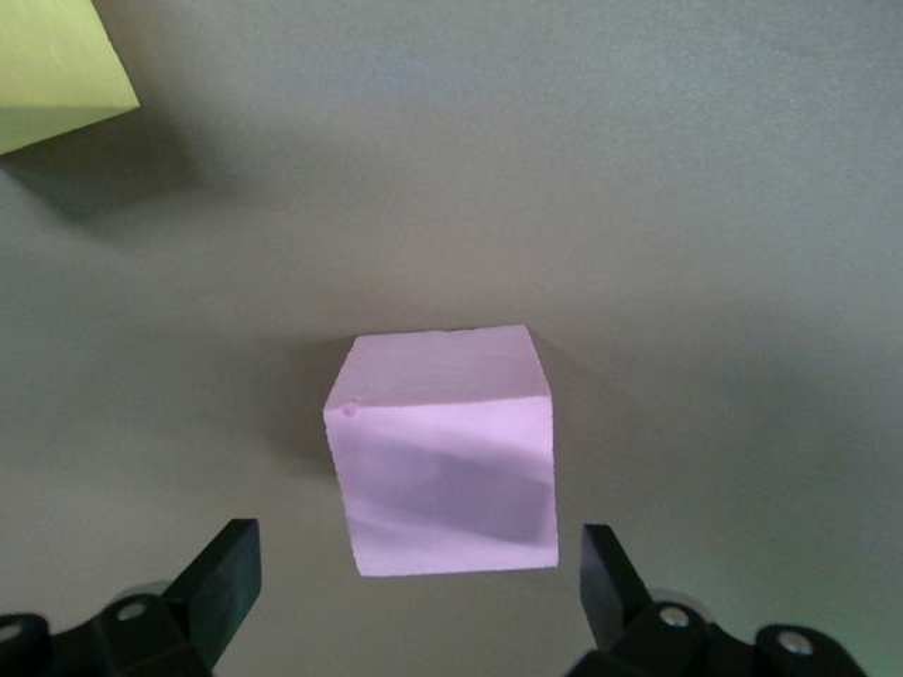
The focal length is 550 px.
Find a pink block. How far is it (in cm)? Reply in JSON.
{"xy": [445, 452], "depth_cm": 15.0}
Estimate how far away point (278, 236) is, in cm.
19.0
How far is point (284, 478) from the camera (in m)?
0.229
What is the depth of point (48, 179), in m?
0.184
